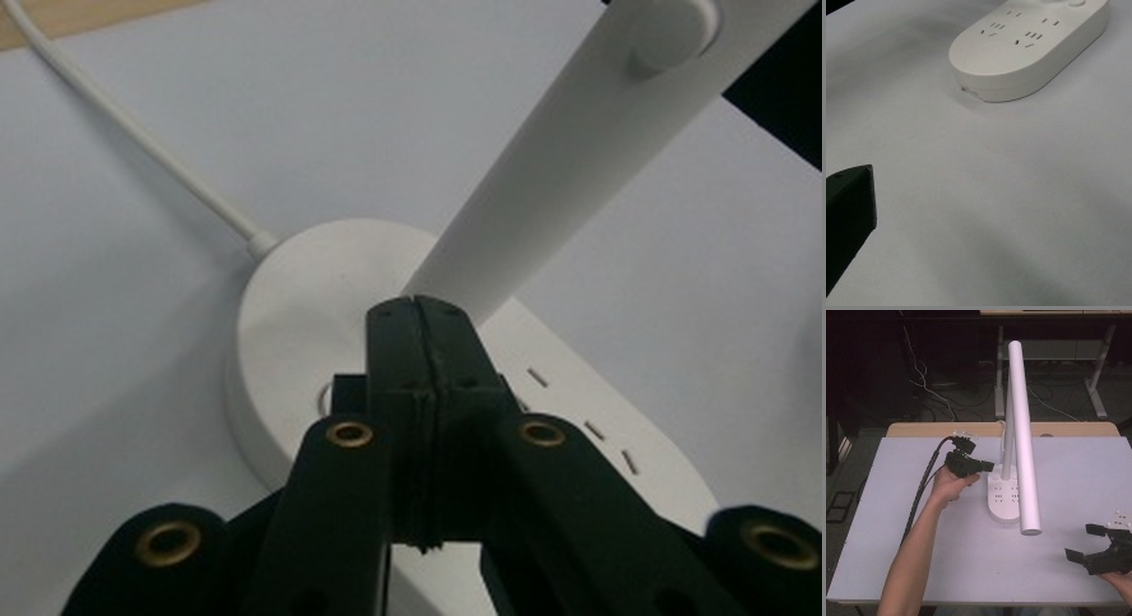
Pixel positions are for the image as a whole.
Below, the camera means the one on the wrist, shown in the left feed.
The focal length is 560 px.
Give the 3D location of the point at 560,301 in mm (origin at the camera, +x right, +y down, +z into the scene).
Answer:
(66, -3, 254)

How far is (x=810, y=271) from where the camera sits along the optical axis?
0.35 metres

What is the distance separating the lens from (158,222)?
192mm

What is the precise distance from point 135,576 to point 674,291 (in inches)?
11.37

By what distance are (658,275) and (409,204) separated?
0.14m

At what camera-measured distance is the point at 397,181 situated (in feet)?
0.83

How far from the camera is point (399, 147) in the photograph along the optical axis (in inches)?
10.44

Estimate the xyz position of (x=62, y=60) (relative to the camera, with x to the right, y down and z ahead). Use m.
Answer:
(-0.137, -0.097, 0.206)

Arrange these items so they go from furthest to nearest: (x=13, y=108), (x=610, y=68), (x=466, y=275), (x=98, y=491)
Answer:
(x=13, y=108) → (x=98, y=491) → (x=466, y=275) → (x=610, y=68)

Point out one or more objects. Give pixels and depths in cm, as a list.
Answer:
- slanted stem (548, 165): 10.2 cm

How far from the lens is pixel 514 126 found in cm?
31.2

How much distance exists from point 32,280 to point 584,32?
39.1 centimetres

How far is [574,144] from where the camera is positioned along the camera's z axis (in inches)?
3.84

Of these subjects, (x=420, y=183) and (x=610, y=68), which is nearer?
(x=610, y=68)

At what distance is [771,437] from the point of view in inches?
10.37

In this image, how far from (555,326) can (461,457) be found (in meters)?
0.18

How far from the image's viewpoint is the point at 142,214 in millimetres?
191

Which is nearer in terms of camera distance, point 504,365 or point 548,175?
point 548,175
